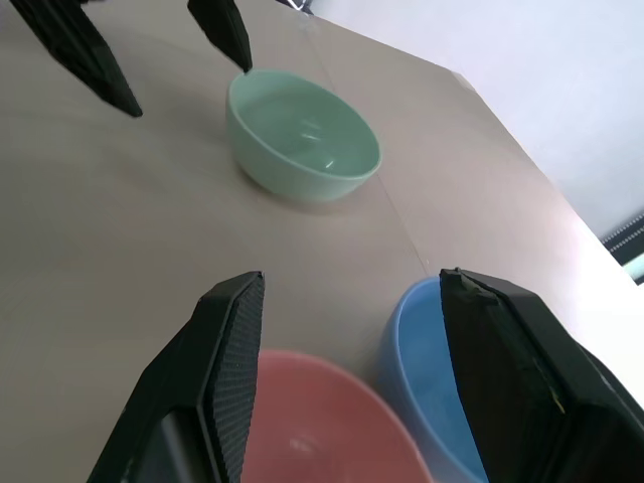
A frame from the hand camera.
The camera is separated from the green bowl at (301,136) by 36.5 cm.
From the camera's viewpoint, the closer of the point at (313,58) and the point at (169,164) is the point at (169,164).
Looking through the camera, the point at (537,209) is about 56.8 cm away.
The point at (448,100) lies at roughly 70.4 cm from the camera.
The camera sees the point at (445,305) at a depth of 9.7 cm.
The direct distance between the green bowl at (301,136) and the point at (530,204) works out to 38.2 cm.
From the viewpoint of this photo, the point at (530,204) is 56.6 cm away.
